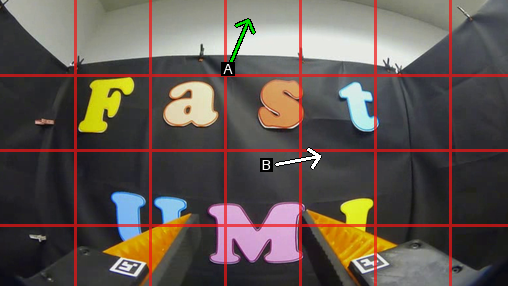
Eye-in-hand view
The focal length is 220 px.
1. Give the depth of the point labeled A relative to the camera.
Approximately 168.2 cm.
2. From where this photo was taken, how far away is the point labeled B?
85.6 cm from the camera.
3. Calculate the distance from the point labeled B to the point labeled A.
I'd say 161.5 cm.
